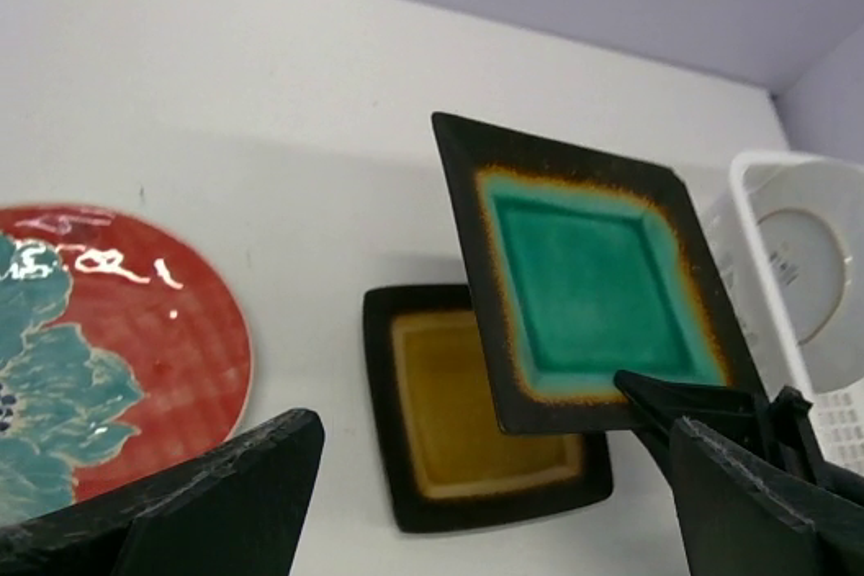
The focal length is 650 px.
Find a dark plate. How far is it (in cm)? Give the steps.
Location: (460, 473)
Opposite edges: (467, 289), (506, 523)
Apparent size = sqrt((506 - 467)^2 + (523 - 289)^2) = 237 px
True size: about 19.5 cm
Depth = focal length * true size / apparent size = 650 * 19.5 / 237 = 53.5 cm
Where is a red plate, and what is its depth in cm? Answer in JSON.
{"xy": [148, 301], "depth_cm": 42.9}
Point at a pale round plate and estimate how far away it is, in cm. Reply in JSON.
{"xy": [838, 244], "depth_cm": 53.9}
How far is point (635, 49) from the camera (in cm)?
80.6
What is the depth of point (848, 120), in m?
0.867
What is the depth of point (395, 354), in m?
0.494
